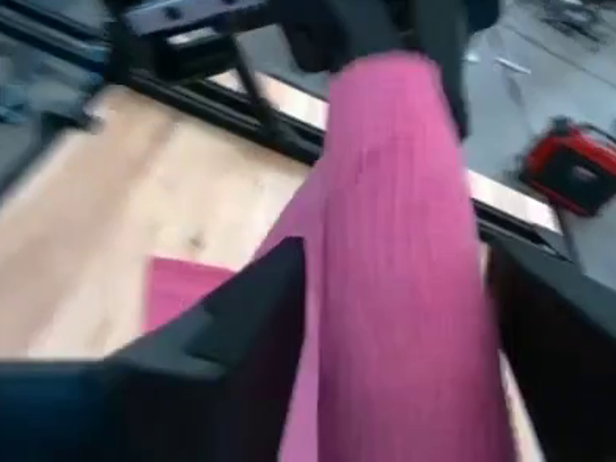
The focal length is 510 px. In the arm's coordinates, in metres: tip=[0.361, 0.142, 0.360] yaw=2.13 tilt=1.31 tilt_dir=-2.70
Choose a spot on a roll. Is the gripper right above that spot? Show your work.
Roll: pixel (393, 179)
Spot straight below the gripper: (402, 262)
Offset right in the picture ~ -0.012 m
Offset up in the picture ~ -0.002 m
Picture right, in the arm's axes = (cos(yaw), sin(yaw)) = (cos(2.13), sin(2.13)) = (-0.531, 0.848)
Picture up, in the arm's axes = (-sin(yaw), cos(yaw)) = (-0.848, -0.531)
Move = offset right * picture right + offset up * picture up = -0.012 * (-0.531, 0.848) + (-0.002) * (-0.848, -0.531) = (0.008, -0.009) m
New position = tip + move = (0.361, 0.142) + (0.008, -0.009) = (0.369, 0.133) m
Distance to move = sqrt(0.008**2 + (-0.009)**2) = 0.012 m
Lined up (within 0.02 m)? 0.012 < 0.02, so yes
